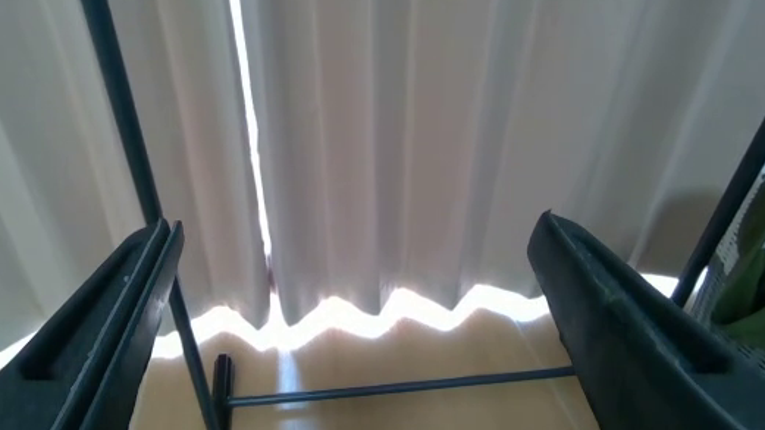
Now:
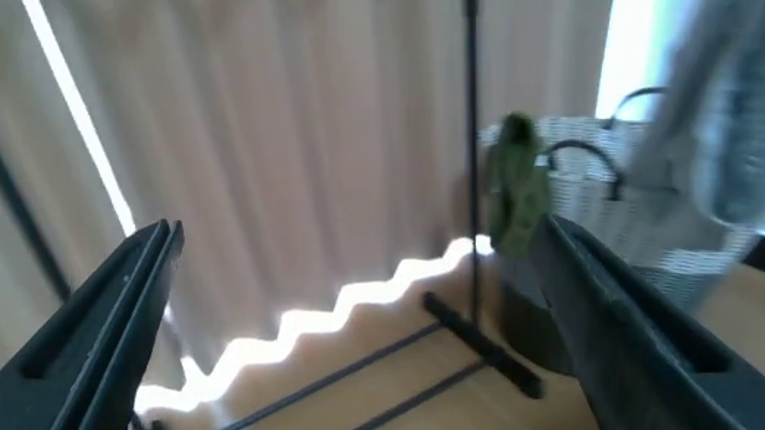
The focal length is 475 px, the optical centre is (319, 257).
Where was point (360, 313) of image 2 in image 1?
[481, 320]
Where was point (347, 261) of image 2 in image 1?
[488, 260]
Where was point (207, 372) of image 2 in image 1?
[291, 322]
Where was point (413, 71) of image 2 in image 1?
[682, 37]
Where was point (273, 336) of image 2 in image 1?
[375, 311]
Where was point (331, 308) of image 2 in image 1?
[451, 305]
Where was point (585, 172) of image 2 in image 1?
out of view
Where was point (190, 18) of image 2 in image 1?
out of view
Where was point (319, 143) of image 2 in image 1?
[512, 103]
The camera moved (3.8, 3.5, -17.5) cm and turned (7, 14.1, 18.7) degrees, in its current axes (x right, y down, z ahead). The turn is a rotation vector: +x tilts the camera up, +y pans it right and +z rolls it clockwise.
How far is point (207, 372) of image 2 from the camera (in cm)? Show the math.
Match in image 1: (291, 322)
Lens distortion: small
Corrected for the turn = (291, 322) rotated by (-7, -14.1, -18.7) degrees = (203, 411)
Parallax in y = 411 − 372 = 39 px
Pixels from centre = 411 − 257 = 154 px
Depth = (focal length × move down − pixels from centre × move ahead) ÷ parallax = (475 × 3.5 − 154 × (-17.5)) ÷ 39 = (1662.5 − (-2695)) ÷ 39 = 4357.5 ÷ 39 = 111.7 cm
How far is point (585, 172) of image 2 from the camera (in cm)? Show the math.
Match in image 1: out of view, so can't triangulate
Depth by eye ≈ 78.2 cm
